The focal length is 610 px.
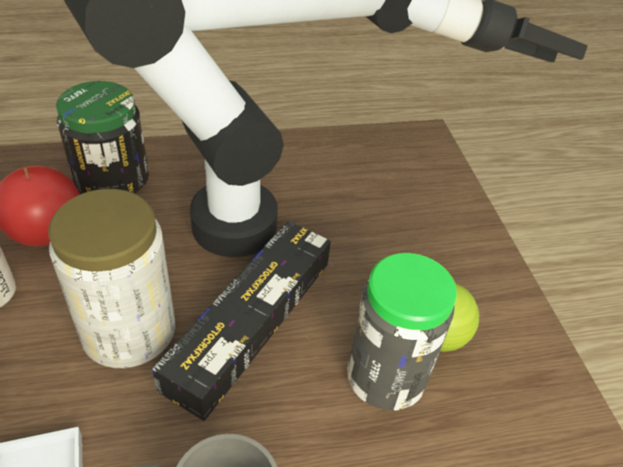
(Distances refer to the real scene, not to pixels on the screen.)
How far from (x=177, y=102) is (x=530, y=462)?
40.3cm

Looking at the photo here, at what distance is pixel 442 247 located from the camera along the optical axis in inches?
25.62

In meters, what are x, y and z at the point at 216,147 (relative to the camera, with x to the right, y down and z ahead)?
(-0.081, -0.073, 0.517)

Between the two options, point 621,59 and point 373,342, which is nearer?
point 373,342

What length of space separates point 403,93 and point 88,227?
6.268 ft

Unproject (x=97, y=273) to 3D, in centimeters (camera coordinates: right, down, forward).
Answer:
(-15.2, 2.9, 43.5)

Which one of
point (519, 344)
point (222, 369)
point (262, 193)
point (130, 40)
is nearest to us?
point (130, 40)

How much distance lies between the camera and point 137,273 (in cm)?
44.6

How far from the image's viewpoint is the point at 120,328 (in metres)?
0.48

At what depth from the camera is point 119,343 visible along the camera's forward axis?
0.49 metres

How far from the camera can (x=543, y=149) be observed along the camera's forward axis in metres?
2.04

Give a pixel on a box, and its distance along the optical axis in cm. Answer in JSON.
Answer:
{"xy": [241, 321], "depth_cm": 52.1}

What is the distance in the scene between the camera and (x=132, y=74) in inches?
85.99

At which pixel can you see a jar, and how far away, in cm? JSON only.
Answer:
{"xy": [400, 330], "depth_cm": 43.4}

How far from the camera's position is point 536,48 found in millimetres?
774

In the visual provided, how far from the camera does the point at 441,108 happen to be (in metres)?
2.17

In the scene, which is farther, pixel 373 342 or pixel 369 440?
pixel 369 440

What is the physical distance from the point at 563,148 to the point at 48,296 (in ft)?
6.14

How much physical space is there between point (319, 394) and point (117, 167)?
31.1 cm
